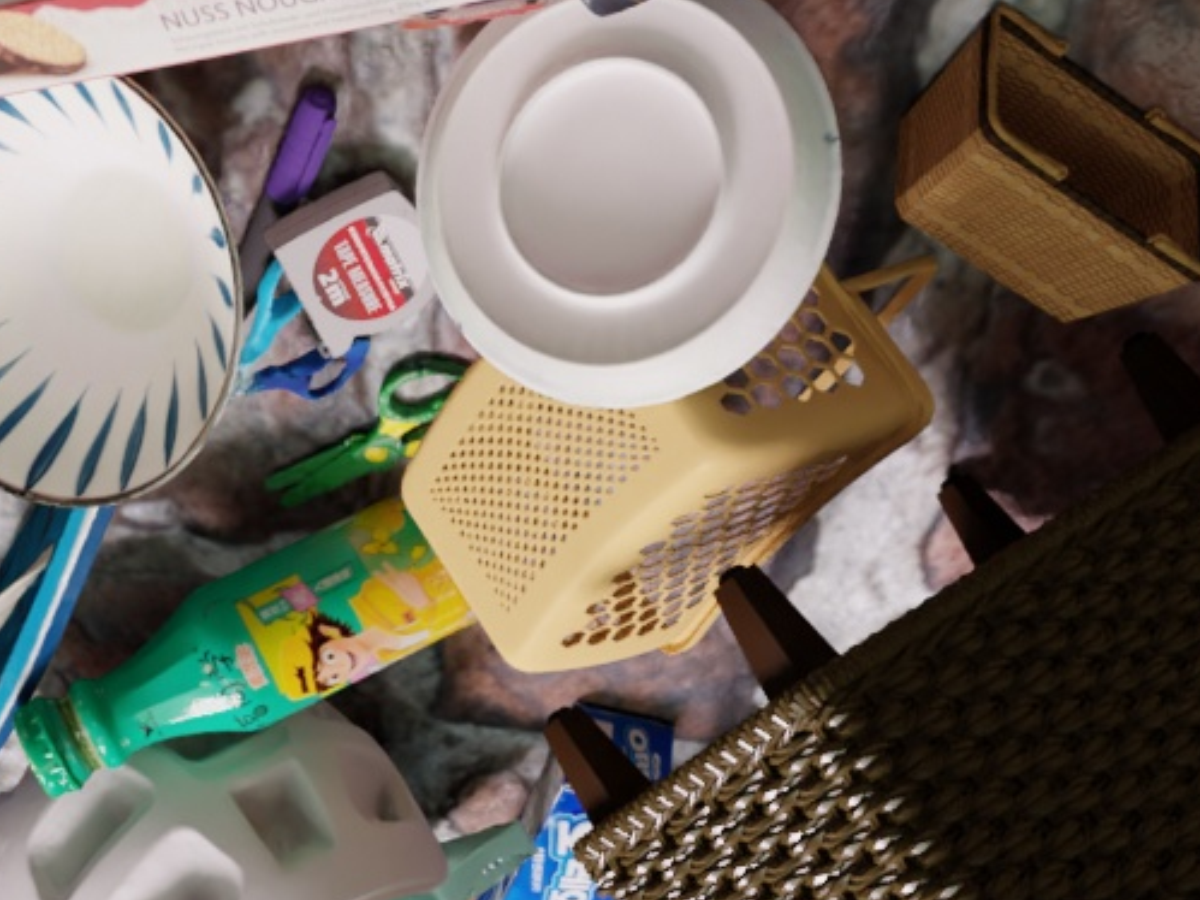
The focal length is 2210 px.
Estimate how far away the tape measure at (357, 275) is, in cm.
86.8
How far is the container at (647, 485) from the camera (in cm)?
86.7
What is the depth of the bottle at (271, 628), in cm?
97.2
